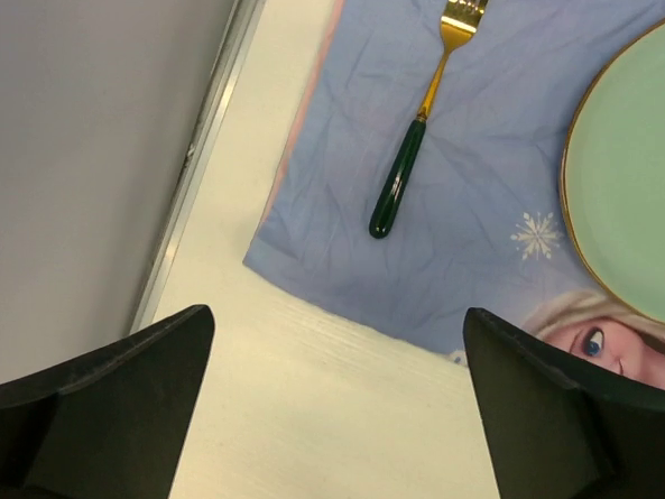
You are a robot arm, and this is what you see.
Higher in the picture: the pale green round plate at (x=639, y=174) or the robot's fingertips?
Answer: the pale green round plate at (x=639, y=174)
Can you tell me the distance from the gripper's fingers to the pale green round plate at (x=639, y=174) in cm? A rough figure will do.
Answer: 24 centimeters
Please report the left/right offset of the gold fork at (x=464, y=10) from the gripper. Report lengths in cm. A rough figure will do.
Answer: right: 8 centimeters
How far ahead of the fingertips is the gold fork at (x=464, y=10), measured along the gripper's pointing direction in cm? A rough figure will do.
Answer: 22 centimeters
